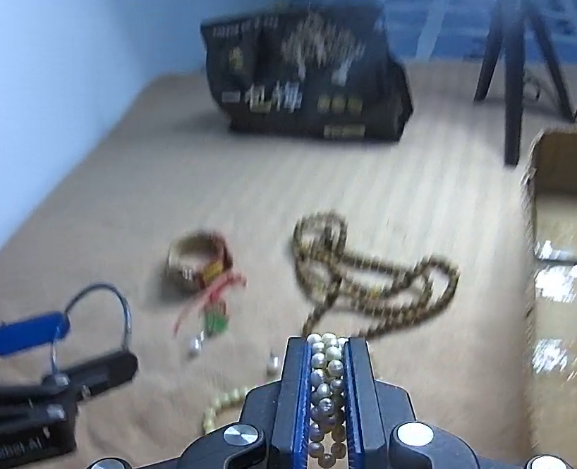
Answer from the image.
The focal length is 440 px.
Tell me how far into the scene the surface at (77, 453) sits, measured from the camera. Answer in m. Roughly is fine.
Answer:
I'd estimate 0.28 m.
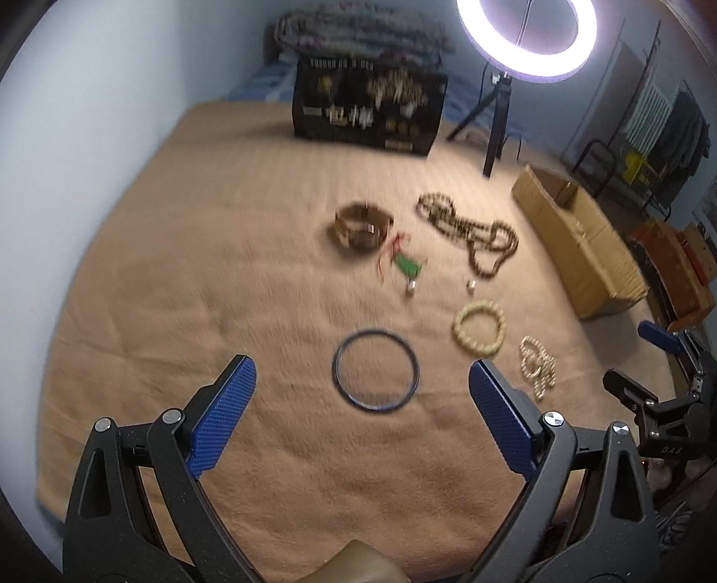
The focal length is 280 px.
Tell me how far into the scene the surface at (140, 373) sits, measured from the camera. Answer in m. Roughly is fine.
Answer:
I'd estimate 0.17 m.
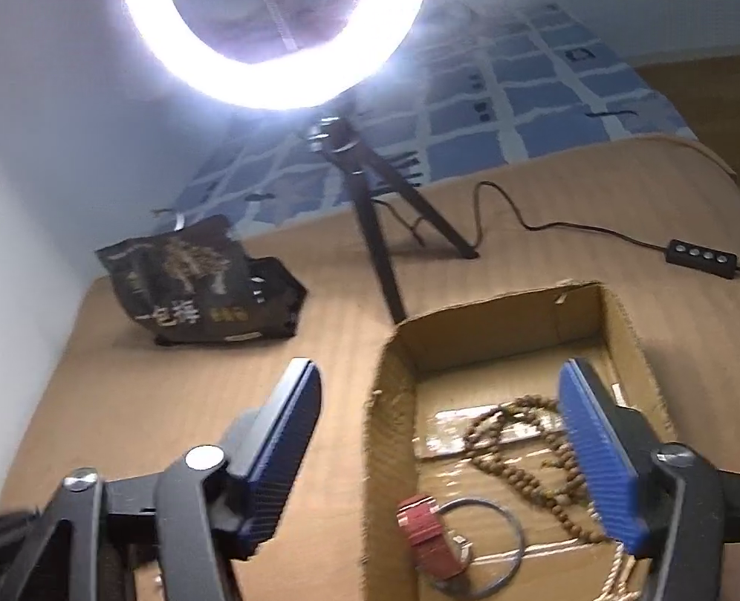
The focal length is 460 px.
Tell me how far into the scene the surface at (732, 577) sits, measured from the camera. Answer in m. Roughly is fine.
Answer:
I'd estimate 0.17 m.
